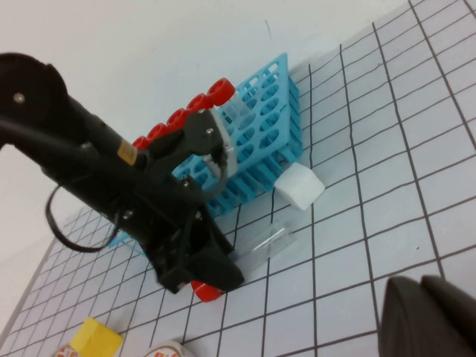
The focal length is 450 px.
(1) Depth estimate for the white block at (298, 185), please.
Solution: approx. 0.407 m
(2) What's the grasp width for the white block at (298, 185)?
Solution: approx. 0.039 m
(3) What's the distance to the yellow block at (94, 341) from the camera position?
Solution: approx. 0.458 m
